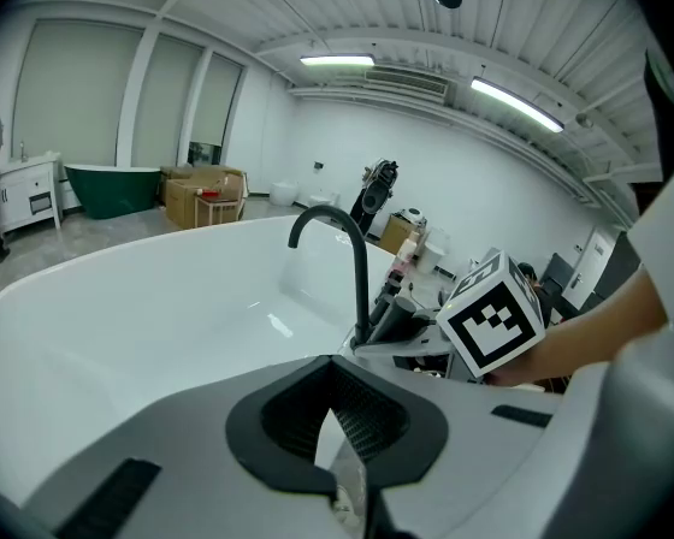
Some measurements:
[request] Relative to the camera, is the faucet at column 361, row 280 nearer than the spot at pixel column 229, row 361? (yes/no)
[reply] yes
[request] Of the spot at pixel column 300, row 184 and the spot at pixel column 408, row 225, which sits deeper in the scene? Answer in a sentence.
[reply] My answer is the spot at pixel column 300, row 184.
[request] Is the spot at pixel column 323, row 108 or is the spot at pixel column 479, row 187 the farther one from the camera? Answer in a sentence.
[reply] The spot at pixel column 323, row 108 is further.
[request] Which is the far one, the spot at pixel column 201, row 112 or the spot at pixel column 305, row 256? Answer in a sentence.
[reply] That would be the spot at pixel column 201, row 112.
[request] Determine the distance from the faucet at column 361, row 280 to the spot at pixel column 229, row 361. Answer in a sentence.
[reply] I'd say 2.3 ft.
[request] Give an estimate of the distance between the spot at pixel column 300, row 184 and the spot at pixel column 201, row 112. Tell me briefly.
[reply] 8.3 ft
